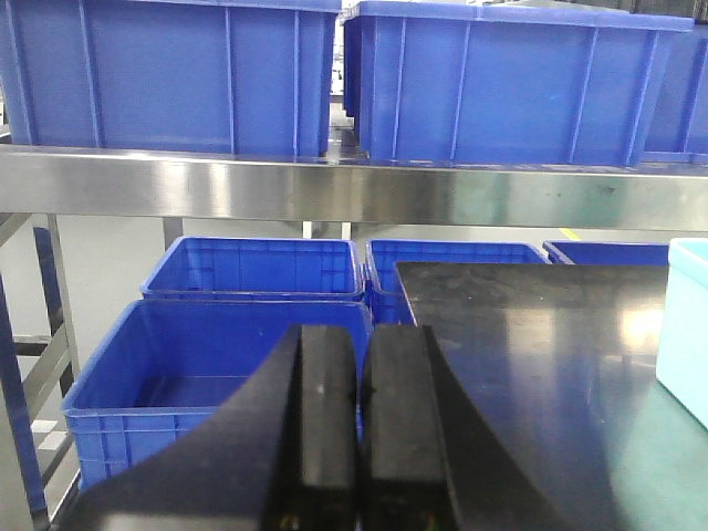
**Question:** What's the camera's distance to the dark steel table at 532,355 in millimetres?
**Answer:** Approximately 414 mm.

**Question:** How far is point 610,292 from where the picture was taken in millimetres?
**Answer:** Approximately 535 mm.

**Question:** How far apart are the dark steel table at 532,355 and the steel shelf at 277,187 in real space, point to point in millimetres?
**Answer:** Approximately 278 mm.

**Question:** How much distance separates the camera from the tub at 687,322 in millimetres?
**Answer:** Approximately 344 mm.

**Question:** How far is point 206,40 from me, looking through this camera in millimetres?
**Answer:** Approximately 528 mm.

